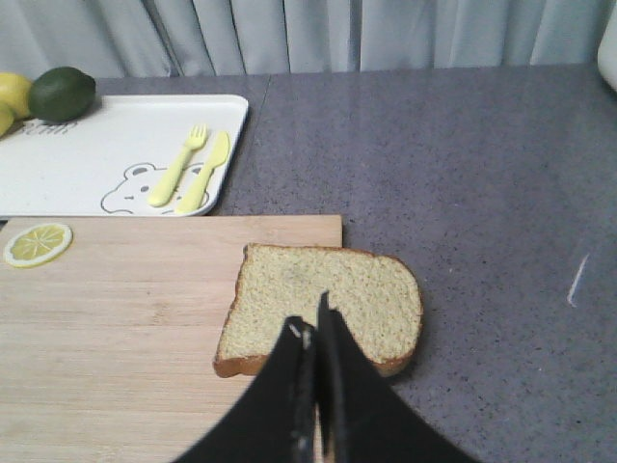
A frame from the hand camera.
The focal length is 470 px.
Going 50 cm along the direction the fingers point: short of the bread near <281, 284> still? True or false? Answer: False.
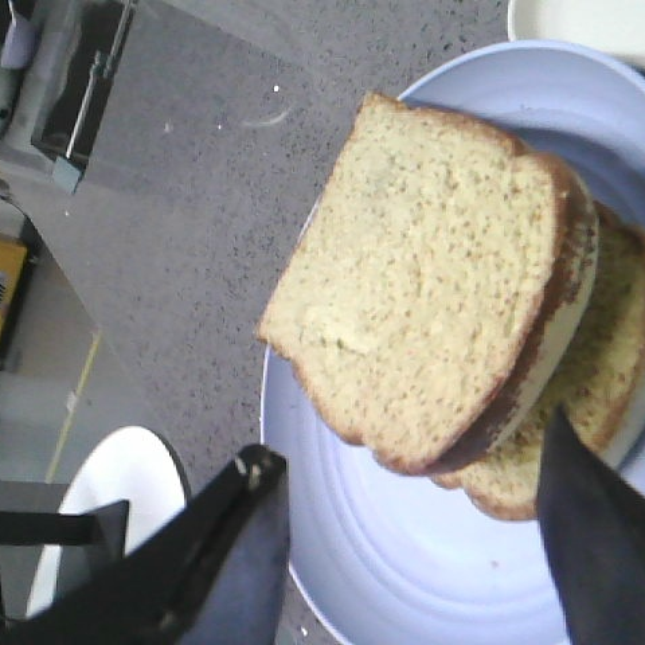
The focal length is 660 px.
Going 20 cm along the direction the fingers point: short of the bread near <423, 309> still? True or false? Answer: False.
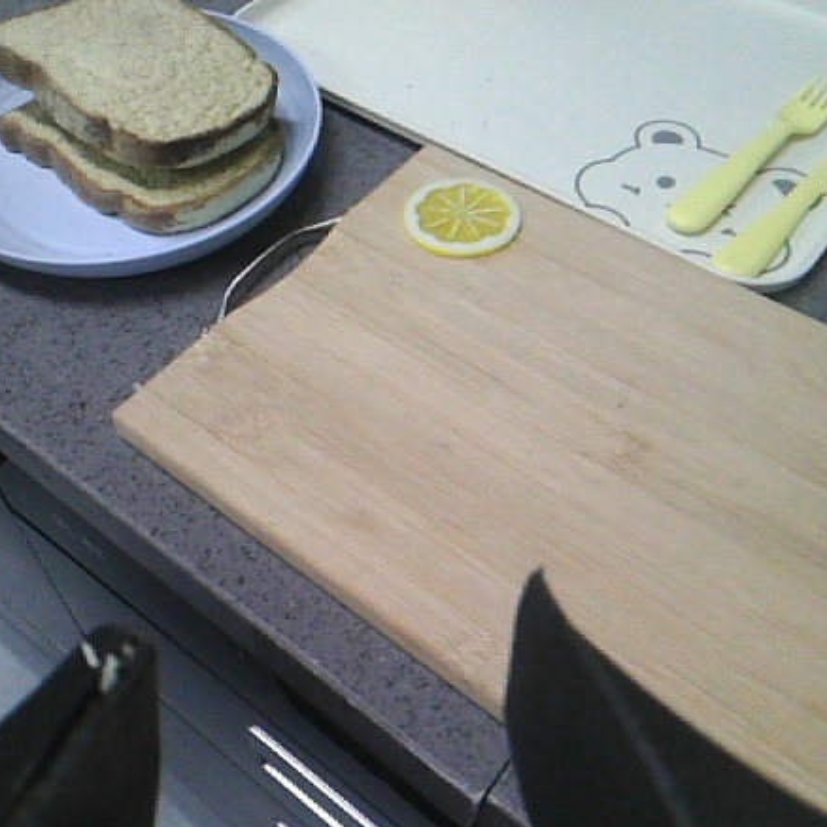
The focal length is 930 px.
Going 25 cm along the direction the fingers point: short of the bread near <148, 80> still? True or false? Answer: True.
